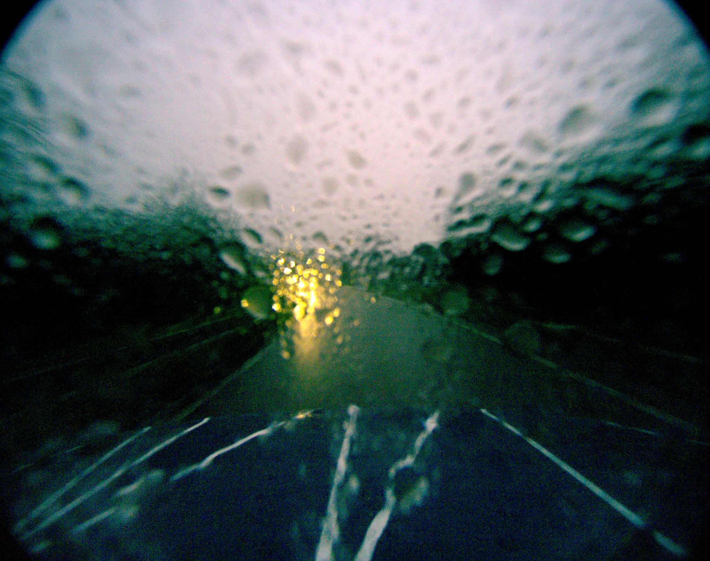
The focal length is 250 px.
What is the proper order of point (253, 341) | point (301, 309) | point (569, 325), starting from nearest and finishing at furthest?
point (253, 341)
point (569, 325)
point (301, 309)

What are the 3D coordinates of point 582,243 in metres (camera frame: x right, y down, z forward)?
(9.81, -1.74, 10.83)

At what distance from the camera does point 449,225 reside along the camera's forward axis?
990 inches

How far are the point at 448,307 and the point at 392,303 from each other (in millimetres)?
3650

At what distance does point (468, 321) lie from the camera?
9.68m

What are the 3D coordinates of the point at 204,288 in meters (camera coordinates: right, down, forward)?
(-12.65, 0.41, 20.73)

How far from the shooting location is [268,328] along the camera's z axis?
28.1 ft

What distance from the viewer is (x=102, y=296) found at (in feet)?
35.1

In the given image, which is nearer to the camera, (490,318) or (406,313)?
(490,318)

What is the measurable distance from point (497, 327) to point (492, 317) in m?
2.75

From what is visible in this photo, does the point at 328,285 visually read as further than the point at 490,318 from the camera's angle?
Yes

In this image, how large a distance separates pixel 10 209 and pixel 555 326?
2102 centimetres

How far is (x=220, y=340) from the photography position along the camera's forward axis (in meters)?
5.61

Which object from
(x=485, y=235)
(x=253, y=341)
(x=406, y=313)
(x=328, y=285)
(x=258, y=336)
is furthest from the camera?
(x=328, y=285)

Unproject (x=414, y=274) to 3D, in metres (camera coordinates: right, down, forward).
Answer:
(17.13, -2.75, 74.09)

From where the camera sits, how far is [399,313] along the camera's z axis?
1268 cm

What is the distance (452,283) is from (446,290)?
230 centimetres

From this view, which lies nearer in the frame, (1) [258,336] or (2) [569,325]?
(1) [258,336]

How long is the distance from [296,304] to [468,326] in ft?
34.6

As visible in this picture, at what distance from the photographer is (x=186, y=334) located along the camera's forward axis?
6.72m

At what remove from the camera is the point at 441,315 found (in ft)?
36.1

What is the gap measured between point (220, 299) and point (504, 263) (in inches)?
836

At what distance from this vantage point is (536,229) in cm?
1365
